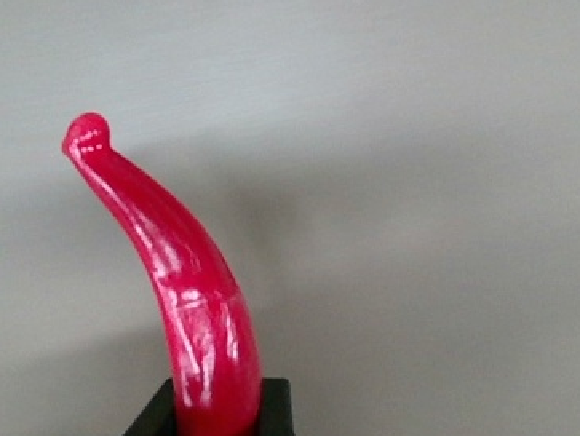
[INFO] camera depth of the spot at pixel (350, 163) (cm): 23.2
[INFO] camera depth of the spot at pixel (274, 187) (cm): 23.0
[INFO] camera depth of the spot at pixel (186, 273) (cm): 14.4
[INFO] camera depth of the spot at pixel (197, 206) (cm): 22.8
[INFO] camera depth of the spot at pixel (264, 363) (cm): 23.8
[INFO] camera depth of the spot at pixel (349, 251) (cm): 23.6
